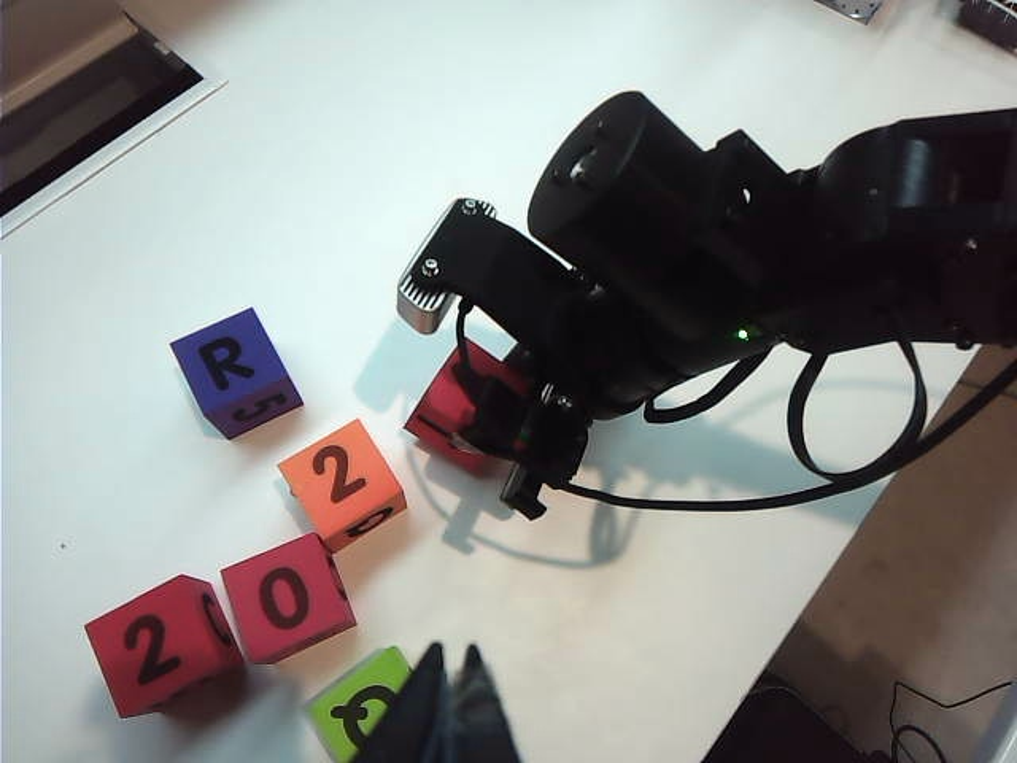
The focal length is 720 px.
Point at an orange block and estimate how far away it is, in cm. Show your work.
Pixel: (340, 477)
Edges: (317, 442), (370, 528)
Apparent span = √((370 - 317)² + (528 - 442)²) = 101 px
Real span ≈ 5.9 cm
Depth = focal length · real span / apparent span = 720 · 5.9 / 101 = 42.1 cm
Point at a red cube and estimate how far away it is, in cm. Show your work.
Pixel: (288, 595)
Edges: (267, 552), (306, 648)
Apparent span = √((306 - 267)² + (648 - 552)²) = 104 px
Real span ≈ 5.3 cm
Depth = focal length · real span / apparent span = 720 · 5.3 / 104 = 36.7 cm
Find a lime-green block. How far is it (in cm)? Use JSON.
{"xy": [344, 714], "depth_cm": 35.9}
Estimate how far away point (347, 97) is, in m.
0.553
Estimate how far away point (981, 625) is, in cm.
122.5
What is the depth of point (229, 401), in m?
0.409
